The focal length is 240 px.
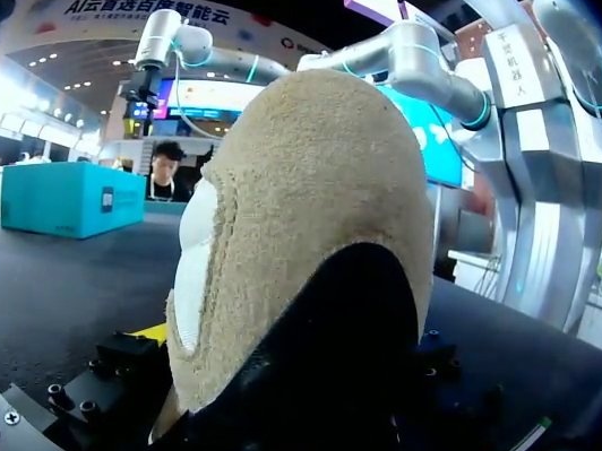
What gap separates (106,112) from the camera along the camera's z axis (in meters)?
4.21

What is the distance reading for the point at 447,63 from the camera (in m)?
2.11

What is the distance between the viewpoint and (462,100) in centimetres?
41.3

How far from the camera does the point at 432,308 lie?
23.9 centimetres

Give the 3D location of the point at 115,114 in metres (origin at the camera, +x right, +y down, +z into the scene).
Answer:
(-4.664, -2.944, 4.306)

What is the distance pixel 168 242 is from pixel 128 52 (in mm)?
6947

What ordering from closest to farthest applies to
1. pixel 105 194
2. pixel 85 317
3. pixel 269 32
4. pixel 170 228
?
pixel 85 317 → pixel 105 194 → pixel 170 228 → pixel 269 32

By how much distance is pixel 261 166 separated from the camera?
0.06 metres

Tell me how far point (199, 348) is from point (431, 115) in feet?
6.88

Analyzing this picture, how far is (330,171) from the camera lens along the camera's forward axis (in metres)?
0.06

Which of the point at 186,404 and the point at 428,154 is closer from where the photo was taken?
the point at 186,404

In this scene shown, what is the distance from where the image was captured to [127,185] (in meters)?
0.48

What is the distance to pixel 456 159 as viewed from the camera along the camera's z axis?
1.66m

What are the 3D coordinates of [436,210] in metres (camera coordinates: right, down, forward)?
(1.119, -0.125, 1.753)

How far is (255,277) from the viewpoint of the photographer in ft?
0.17

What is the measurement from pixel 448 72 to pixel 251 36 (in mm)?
6700

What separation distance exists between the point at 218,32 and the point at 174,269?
23.023ft

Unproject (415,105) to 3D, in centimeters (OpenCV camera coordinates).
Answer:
(92.1, -93.5, 155.9)

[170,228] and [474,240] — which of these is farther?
[474,240]

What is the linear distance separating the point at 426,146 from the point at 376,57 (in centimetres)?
139.1

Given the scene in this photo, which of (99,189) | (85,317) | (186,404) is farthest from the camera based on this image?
(99,189)

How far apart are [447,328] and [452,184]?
1.89 m

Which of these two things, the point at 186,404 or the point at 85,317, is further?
the point at 85,317
